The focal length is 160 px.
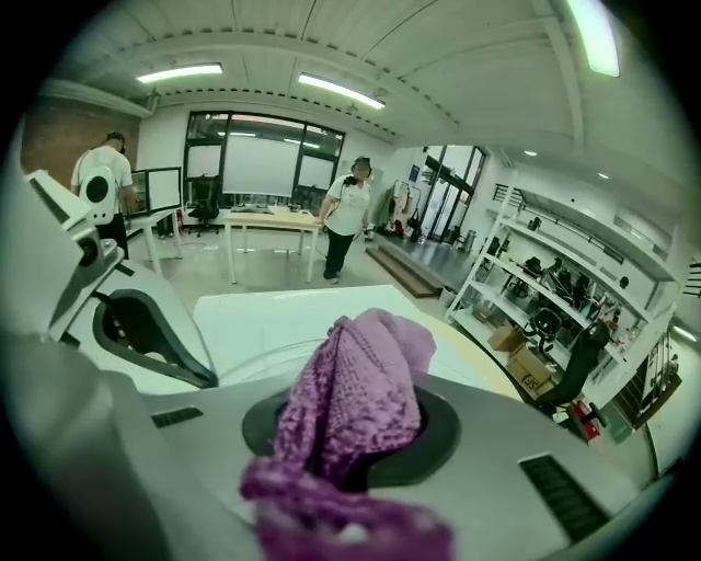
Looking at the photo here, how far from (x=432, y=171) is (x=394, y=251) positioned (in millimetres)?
3315

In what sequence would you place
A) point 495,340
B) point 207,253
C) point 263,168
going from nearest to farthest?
1. point 495,340
2. point 207,253
3. point 263,168

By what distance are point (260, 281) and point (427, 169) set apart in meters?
5.432

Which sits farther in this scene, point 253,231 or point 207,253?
point 253,231

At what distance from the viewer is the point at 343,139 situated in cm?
306.2

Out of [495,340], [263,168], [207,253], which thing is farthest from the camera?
[263,168]

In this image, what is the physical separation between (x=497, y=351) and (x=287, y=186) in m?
4.738

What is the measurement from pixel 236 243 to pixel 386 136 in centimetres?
399.8

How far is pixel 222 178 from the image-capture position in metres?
2.661

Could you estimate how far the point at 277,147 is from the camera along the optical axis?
2.795 m

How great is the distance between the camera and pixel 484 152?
4380mm

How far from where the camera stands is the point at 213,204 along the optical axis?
2466 millimetres

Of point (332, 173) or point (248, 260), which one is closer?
point (248, 260)

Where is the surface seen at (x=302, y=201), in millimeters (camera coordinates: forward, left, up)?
(3727, 1285, 2009)

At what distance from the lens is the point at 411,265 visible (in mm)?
3005

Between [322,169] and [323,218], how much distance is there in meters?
2.518

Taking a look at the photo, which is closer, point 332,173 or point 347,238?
point 347,238

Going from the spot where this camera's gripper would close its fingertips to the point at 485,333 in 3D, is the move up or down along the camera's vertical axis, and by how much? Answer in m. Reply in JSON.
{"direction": "down", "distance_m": 0.559}

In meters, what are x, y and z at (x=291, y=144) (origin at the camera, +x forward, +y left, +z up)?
(2.865, 1.384, 3.039)

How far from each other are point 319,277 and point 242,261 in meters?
1.186

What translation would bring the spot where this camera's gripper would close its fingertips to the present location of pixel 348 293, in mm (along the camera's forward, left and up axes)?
(141, 2, 37)

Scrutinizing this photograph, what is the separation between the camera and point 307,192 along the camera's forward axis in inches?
143.32

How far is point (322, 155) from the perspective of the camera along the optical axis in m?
3.243

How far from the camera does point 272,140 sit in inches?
104.87

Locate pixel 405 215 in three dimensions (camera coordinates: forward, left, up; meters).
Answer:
(4.290, -1.410, 1.867)

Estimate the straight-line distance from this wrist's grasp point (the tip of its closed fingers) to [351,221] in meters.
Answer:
1.924

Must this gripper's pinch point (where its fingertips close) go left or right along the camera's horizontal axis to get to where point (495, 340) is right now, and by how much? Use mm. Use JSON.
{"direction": "right", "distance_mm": 1506}
